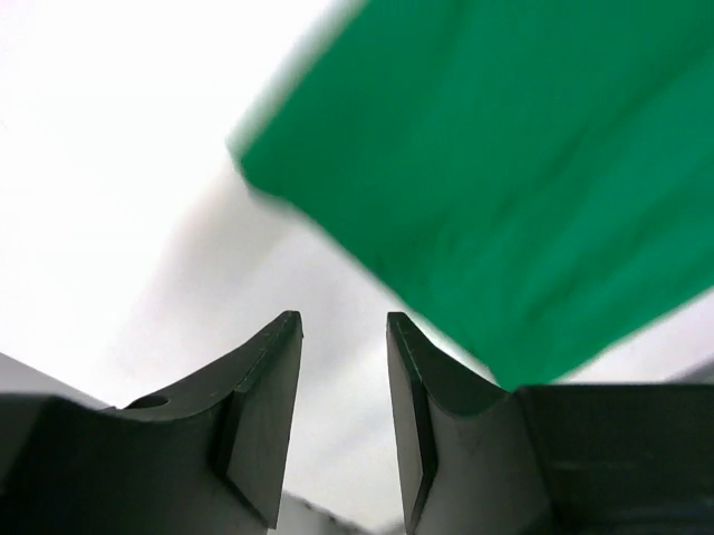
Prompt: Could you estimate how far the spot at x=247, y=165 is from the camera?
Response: Roughly 8.4 in.

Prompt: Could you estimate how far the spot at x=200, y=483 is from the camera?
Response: Roughly 2.4 in.

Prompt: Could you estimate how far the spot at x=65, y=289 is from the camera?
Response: Roughly 10.5 in.

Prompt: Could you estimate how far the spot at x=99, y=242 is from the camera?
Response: Roughly 9.7 in.

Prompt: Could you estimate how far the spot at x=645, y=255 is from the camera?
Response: Roughly 8.6 in.

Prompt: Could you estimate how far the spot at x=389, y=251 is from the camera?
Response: Roughly 9.0 in.

